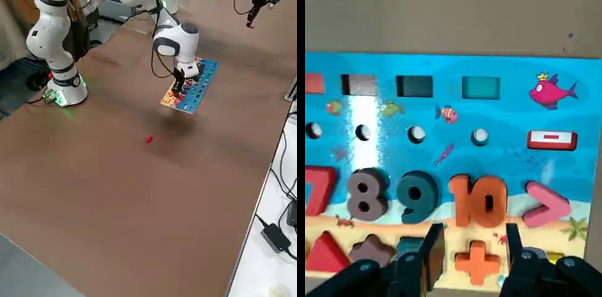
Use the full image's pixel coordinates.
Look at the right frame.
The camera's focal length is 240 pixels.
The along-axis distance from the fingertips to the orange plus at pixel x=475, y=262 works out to 2.2 cm.
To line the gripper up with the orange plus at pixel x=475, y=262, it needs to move 0.2 cm to the left.
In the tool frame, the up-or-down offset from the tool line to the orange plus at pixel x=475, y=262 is 3.4 cm down.
